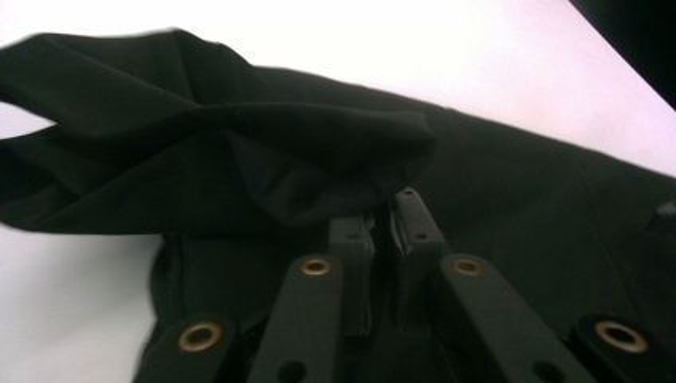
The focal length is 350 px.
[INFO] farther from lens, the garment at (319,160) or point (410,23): Point (410,23).
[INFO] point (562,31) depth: 0.377m.
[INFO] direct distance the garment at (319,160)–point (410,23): 0.226m.
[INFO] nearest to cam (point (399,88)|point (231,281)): Point (231,281).
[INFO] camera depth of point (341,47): 0.235m.
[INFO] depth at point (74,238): 0.130m.
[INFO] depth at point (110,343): 0.120m.
